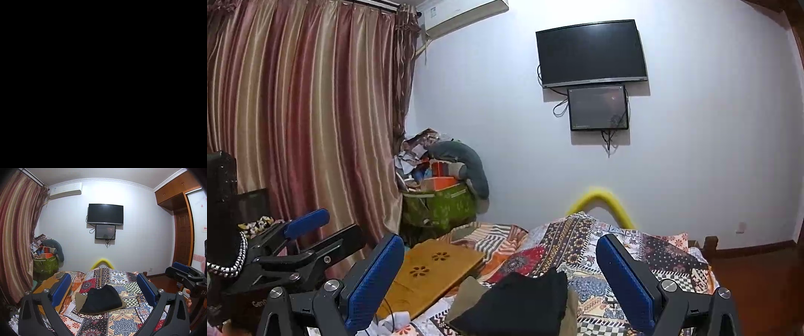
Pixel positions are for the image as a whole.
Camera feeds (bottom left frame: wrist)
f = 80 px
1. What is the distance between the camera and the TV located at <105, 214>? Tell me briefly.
Its depth is about 1.48m.
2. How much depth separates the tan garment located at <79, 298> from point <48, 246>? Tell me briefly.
Point <48, 246> is 0.91m farther back.
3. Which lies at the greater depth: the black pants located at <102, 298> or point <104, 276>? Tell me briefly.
The more distant is point <104, 276>.
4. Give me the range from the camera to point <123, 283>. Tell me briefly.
Approximately 0.74m.
